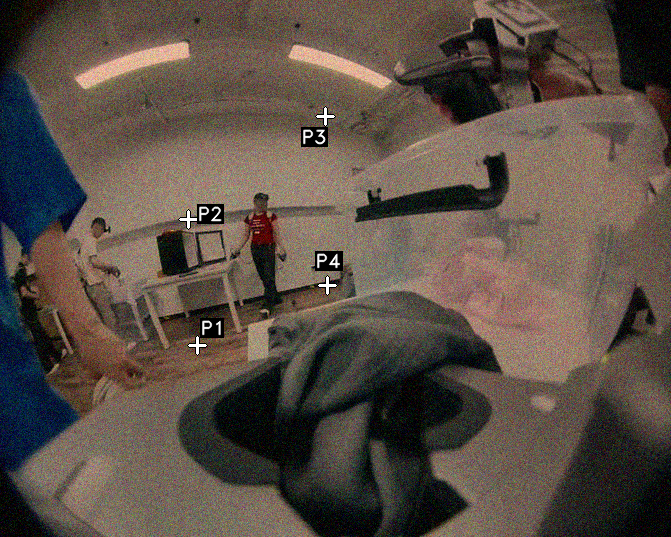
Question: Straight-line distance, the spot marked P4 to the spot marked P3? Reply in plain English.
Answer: As the crow flies, the spot marked P4 to the spot marked P3 is 10.1 feet.

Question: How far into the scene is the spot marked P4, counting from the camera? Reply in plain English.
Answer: The distance between the camera and the spot marked P4 comes out to 10.3 feet.

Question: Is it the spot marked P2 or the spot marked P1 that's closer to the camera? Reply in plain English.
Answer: Of the spot marked P2 and the spot marked P1, the one in front from the camera's view is the spot marked P1.

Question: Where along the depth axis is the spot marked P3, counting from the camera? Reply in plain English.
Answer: The spot marked P3 is at a depth of 8.0 feet.

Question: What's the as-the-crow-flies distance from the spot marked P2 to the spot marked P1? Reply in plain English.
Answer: The real-world distance between the spot marked P2 and the spot marked P1 is approximately 5.9 feet.

